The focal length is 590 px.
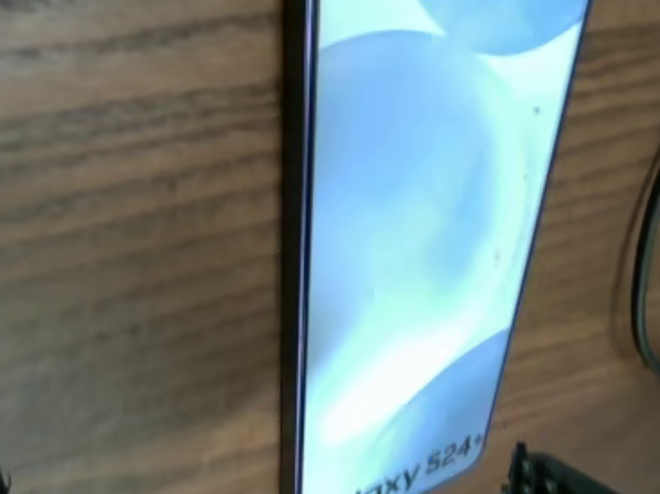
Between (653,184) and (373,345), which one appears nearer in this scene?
(373,345)

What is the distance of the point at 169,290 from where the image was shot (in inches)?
4.46

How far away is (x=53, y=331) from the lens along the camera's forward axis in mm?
102

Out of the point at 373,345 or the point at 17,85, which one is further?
the point at 373,345

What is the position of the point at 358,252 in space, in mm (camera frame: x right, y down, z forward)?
(6, 1, 129)

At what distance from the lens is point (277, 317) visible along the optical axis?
13.3 centimetres

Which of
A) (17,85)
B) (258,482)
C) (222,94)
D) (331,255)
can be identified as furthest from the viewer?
(258,482)

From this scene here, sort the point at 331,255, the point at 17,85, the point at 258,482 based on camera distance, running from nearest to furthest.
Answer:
the point at 17,85 → the point at 331,255 → the point at 258,482

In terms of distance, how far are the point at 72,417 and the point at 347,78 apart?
0.085 meters

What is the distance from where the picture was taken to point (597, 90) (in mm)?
172

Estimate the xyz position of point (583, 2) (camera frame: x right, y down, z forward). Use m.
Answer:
(0.055, -0.054, 0.138)

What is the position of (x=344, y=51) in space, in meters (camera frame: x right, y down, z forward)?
(0.002, -0.035, 0.106)

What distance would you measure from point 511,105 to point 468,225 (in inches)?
1.14

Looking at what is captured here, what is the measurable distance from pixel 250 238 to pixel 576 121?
10.4cm

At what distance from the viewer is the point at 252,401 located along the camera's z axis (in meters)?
0.139

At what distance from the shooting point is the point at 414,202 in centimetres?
13.2

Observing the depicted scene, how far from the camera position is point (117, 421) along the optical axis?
0.387 feet

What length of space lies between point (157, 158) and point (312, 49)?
3.3 cm

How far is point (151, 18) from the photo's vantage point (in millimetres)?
92

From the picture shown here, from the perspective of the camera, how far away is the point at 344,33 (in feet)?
0.344

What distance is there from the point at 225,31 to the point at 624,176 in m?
0.151

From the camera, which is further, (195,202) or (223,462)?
(223,462)

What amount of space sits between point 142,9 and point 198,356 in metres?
0.070
